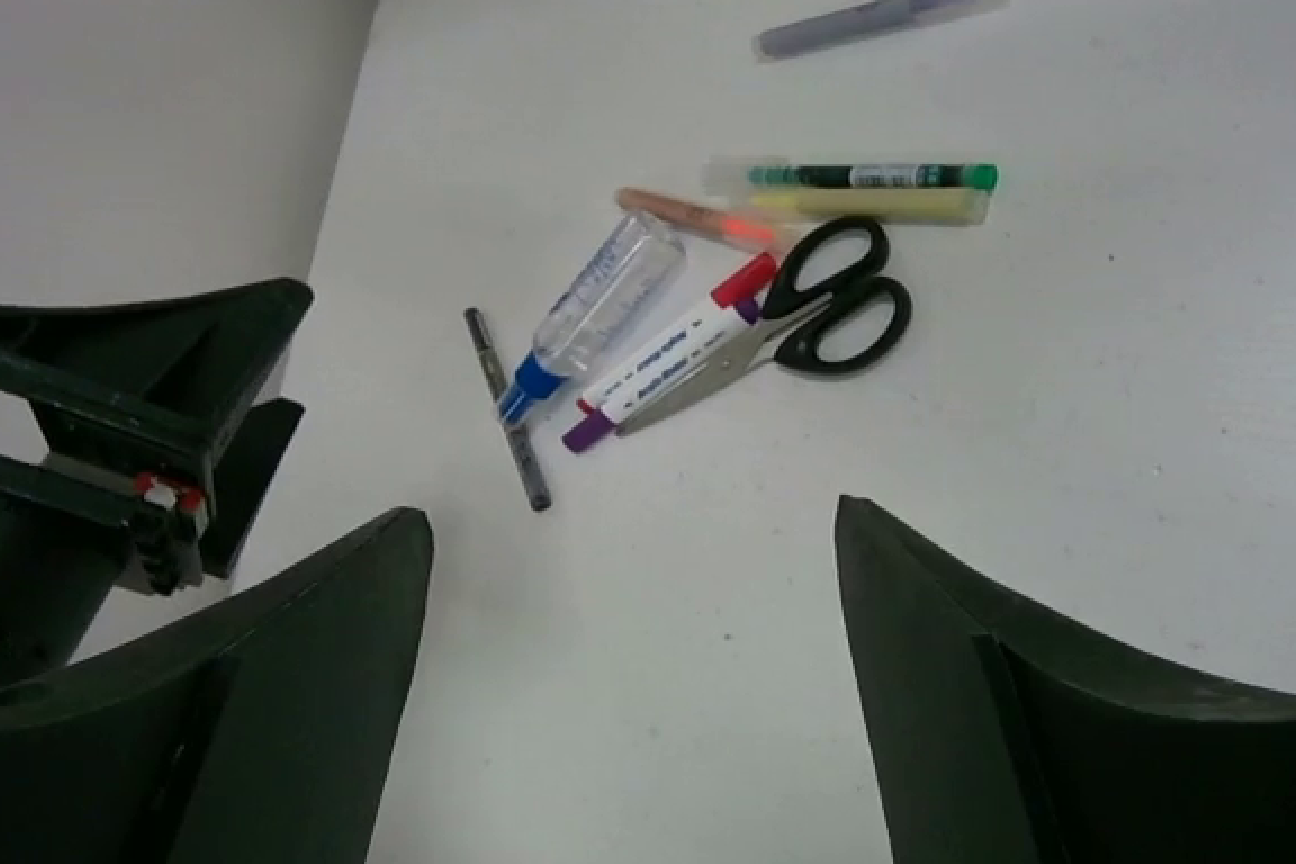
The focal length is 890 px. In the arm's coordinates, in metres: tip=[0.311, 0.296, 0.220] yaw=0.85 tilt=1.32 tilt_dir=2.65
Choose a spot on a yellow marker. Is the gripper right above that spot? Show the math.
Yellow marker: at (937, 203)
Spot straight below the gripper: (1046, 620)
Error right in the picture ≈ -0.009 m
Error up in the picture ≈ 0.152 m
Picture right, in the arm's axes = (cos(yaw), sin(yaw)) = (cos(0.85), sin(0.85)) = (0.660, 0.751)
Picture up, in the arm's axes = (-sin(yaw), cos(yaw)) = (-0.751, 0.660)
Move = error right × picture right + error up × picture up = -0.009 × (0.660, 0.751) + 0.152 × (-0.751, 0.660) = (-0.120, 0.094) m
New position = tip + move = (0.311, 0.296) + (-0.120, 0.094) = (0.191, 0.390) m
Length of the move = √((-0.120)² + 0.094²) = 0.152 m
Lined up (within 0.02 m)? 0.152 ≥ 0.02, so no
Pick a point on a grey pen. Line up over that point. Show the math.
Grey pen: at (527, 462)
Spot straight below the gripper: (1046, 620)
Error right in the picture ≈ -0.245 m
Error up in the picture ≈ 0.102 m
Picture right, in the arm's axes = (cos(yaw), sin(yaw)) = (cos(0.85), sin(0.85)) = (0.660, 0.751)
Picture up, in the arm's axes = (-sin(yaw), cos(yaw)) = (-0.751, 0.660)
Move = error right × picture right + error up × picture up = -0.245 × (0.660, 0.751) + 0.102 × (-0.751, 0.660) = (-0.238, -0.117) m
New position = tip + move = (0.311, 0.296) + (-0.238, -0.117) = (0.073, 0.179) m
Length of the move = √((-0.238)² + (-0.117)²) = 0.265 m
Already lined up (within 0.02 m)? 0.265 ≥ 0.02, so no
